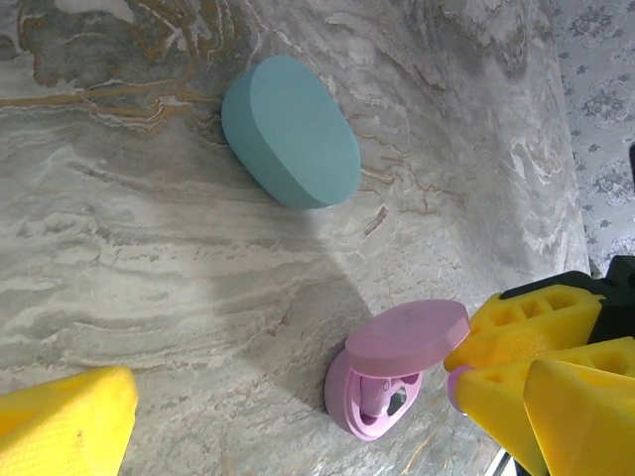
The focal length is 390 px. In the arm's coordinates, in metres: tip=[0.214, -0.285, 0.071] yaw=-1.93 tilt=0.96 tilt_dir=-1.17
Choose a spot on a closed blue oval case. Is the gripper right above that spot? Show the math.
Closed blue oval case: at (291, 131)
Going straight down, the gripper lands at: (207, 359)
Error right in the picture ≈ 0.013 m
Error up in the picture ≈ 0.077 m
Picture right, in the arm's axes = (cos(yaw), sin(yaw)) = (cos(-1.93), sin(-1.93)) = (-0.352, -0.936)
Picture up, in the arm's axes = (-sin(yaw), cos(yaw)) = (0.936, -0.352)
Move = error right × picture right + error up × picture up = 0.013 × (-0.352, -0.936) + 0.077 × (0.936, -0.352) = (0.067, -0.039) m
Target = tip + move = (0.214, -0.285) + (0.067, -0.039) = (0.281, -0.324) m
Distance to move = √(0.067² + (-0.039)²) = 0.078 m
Lined up (within 0.02 m)? 0.078 ≥ 0.02, so no
